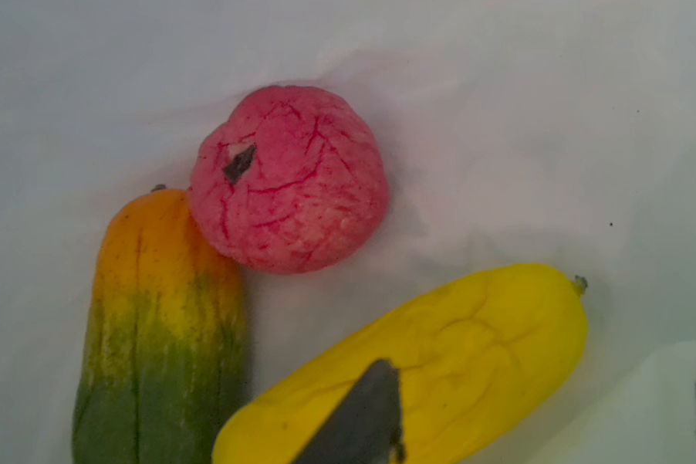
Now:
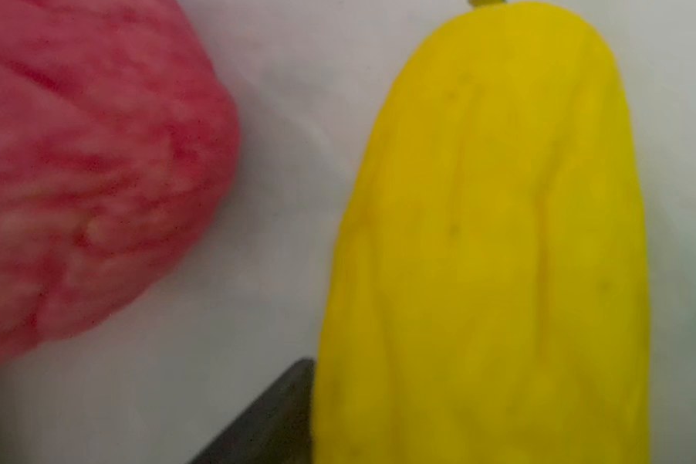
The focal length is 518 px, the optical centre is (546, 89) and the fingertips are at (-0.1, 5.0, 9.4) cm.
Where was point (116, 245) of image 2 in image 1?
[346, 231]
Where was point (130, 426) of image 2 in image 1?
[305, 319]
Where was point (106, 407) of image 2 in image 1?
[296, 308]
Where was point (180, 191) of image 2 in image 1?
[368, 218]
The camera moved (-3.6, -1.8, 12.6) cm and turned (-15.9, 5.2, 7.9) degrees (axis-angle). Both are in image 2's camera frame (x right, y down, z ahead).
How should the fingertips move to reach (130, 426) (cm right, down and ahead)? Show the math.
Match in image 1: (305, 319)
Lens distortion: small
With the camera's turn undone = (305, 319) rotated by (15.9, -5.2, -7.9) degrees = (293, 200)
Disparity in y = 200 − 426 = -226 px
Pixels from centre = 200 − 89 = 111 px
Depth = (focal length × move down − pixels from centre × move ahead) ÷ disparity = (518 × (-1.8) − 111 × 12.6) ÷ (-226) = (-932.4 − 1398.6) ÷ (-226) = -2331 ÷ (-226) = 10.3 cm
Right of the camera ≈ -8.3 cm
Down from the camera ≈ 6.3 cm
Offset = (right, down, depth) − fingertips = (-8.3, 6.3, 10.3) − (-0.1, 5.0, 9.4) = (-8.2, 1.3, 0.9) cm
Between the fingers? no
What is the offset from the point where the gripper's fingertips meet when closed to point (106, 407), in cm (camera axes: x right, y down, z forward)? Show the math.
Match in image 1: (296, 308)
Lens distortion: small
With the camera's turn undone = (296, 308) rotated by (15.9, -5.2, -7.9) degrees = (281, 192)
Disparity in y = 192 − 407 = -215 px
Pixels from centre = 192 − 89 = 103 px
Depth = (focal length × move down − pixels from centre × move ahead) ÷ disparity = (518 × (-1.8) − 103 × 12.6) ÷ (-215) = (-932.4 − 1297.8) ÷ (-215) = -2230.2 ÷ (-215) = 10.4 cm
Right of the camera ≈ -8.9 cm
Down from the camera ≈ 6.0 cm
Offset = (right, down, depth) − fingertips = (-8.9, 6.0, 10.4) − (-0.1, 5.0, 9.4) = (-8.8, 1.0, 1.0) cm
Between the fingers? no
